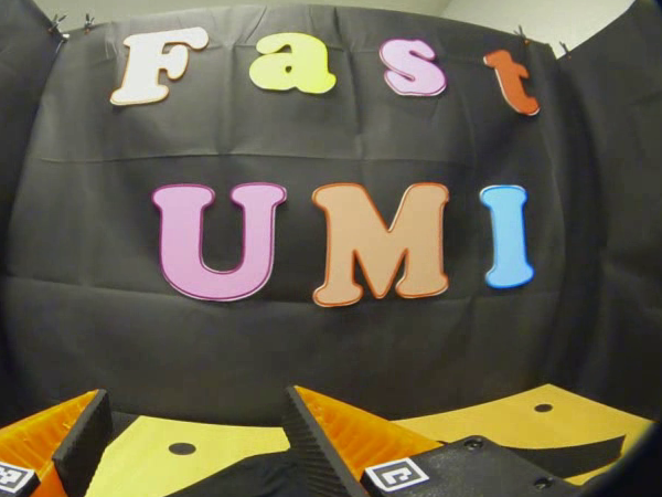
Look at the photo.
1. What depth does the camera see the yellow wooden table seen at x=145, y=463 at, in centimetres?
43.2 centimetres
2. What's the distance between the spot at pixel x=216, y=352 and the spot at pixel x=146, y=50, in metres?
0.956 metres
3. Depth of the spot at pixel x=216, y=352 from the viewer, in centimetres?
68.6 centimetres
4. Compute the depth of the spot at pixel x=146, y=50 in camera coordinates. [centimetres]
75.1 centimetres
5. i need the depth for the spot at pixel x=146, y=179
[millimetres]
705 millimetres
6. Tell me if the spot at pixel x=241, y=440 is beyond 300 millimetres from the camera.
yep
